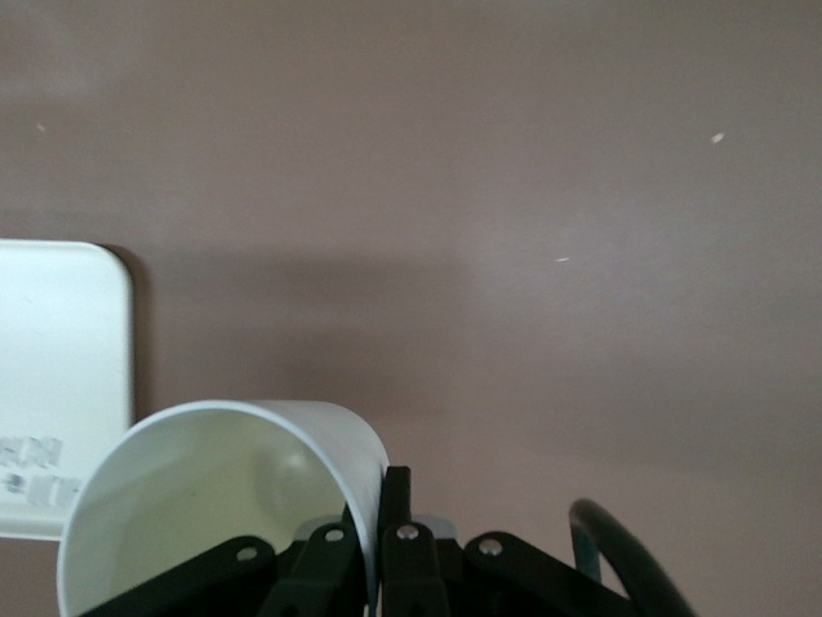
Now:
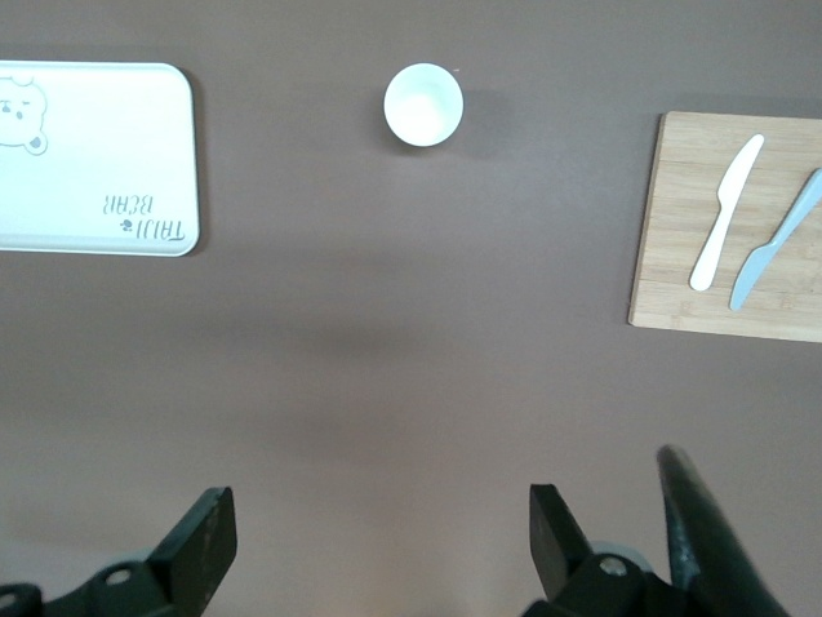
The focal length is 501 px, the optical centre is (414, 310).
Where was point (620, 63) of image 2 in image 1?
out of view
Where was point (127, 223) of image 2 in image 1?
[16, 481]
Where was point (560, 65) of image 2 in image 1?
[731, 252]
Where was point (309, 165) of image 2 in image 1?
[315, 400]
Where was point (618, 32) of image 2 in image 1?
out of view
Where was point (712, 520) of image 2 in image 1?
on the gripper
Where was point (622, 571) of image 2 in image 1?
on the gripper
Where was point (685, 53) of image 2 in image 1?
out of view
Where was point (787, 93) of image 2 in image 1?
out of view
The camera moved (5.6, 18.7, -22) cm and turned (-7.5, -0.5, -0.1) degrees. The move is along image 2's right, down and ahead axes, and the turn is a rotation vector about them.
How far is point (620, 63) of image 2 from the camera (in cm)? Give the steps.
Match in image 1: out of view, so can't triangulate
Depth ≈ 53.7 cm
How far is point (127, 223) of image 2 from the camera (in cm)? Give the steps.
Match in image 1: (16, 481)
Lens distortion: small
With the camera's turn undone = (16, 481) rotated by (7.5, 0.5, 0.1) degrees = (36, 409)
Parallax in y = 409 − 223 = 186 px
Pixels from centre = 409 − 310 = 99 px
Depth = (focal length × move down − pixels from centre × move ahead) ÷ parallax = (501 × 18.7 − 99 × (-22)) ÷ 186 = (9368.7 − (-2178)) ÷ 186 = 11546.7 ÷ 186 = 62.1 cm
